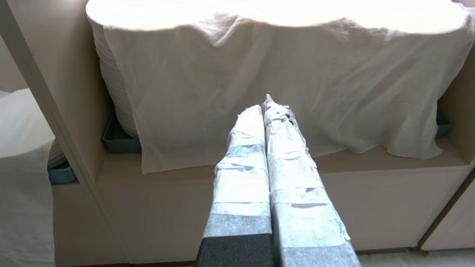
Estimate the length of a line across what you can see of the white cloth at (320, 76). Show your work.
Actual span ≈ 71.7 cm
Edge pixels: (106, 82), (458, 73)
Span in the image = √((458 - 106)² + (82 - 73)²) = 352 px
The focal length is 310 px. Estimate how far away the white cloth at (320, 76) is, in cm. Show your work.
Depth = focal length · actual span / span in the image = 310 · 71.7 / 352 = 63.1 cm
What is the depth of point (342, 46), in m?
0.56
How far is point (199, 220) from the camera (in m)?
0.73
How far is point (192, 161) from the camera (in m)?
0.66
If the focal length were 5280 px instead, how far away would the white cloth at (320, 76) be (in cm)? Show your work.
Depth = focal length · actual span / span in the image = 5280 · 71.7 / 352 = 1075.5 cm
